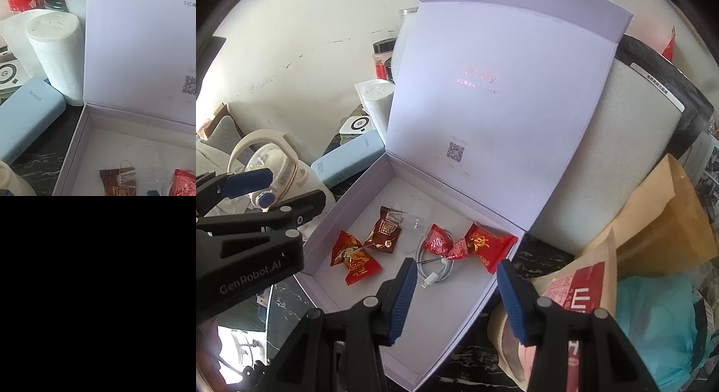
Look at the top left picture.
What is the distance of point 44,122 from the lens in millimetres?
283

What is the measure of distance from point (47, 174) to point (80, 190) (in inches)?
1.90

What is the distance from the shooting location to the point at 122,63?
0.22 meters

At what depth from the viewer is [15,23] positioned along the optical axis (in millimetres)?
250

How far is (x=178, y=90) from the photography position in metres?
0.21

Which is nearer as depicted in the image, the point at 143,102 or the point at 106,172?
the point at 143,102

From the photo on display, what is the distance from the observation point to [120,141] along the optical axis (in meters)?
0.28

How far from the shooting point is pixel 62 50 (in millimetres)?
222

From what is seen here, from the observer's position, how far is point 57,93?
0.30 m

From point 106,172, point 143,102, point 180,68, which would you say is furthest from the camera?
point 106,172

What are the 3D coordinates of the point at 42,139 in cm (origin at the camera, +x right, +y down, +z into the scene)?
(-7.4, 5.4, 29.2)

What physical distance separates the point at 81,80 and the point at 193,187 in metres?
0.17

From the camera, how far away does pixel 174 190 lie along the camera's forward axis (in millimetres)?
225

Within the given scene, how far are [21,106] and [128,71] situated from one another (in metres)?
0.15

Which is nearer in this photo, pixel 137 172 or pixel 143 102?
pixel 143 102

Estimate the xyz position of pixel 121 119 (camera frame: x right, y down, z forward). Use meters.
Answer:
(0.027, 0.025, 0.256)

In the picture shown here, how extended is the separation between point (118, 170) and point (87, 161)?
40 mm

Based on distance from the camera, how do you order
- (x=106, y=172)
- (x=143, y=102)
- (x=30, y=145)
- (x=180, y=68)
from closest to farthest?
1. (x=180, y=68)
2. (x=143, y=102)
3. (x=106, y=172)
4. (x=30, y=145)

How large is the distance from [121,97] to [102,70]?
0.114 feet

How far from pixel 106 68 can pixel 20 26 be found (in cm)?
11.6

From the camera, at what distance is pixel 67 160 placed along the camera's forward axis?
220mm

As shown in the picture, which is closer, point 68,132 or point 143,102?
point 143,102

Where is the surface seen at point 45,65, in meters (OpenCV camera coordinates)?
(-0.060, -0.038, 0.258)
